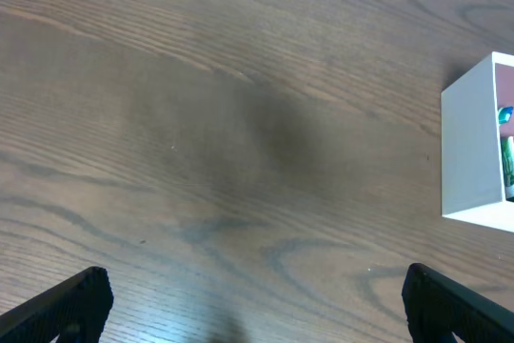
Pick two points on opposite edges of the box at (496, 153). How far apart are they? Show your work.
Real span ≈ 21.4 cm
Endpoints: (496, 52), (496, 228)
Apparent span = 228 − 52 = 176 px
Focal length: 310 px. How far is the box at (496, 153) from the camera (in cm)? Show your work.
Depth = focal length × real span ÷ apparent span = 310 × 21.4 ÷ 176 = 37.7 cm
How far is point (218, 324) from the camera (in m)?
0.33
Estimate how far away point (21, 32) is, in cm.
40.5
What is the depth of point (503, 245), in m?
0.39
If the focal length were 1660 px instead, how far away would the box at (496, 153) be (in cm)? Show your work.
Depth = focal length × real span ÷ apparent span = 1660 × 21.4 ÷ 176 = 201.8 cm
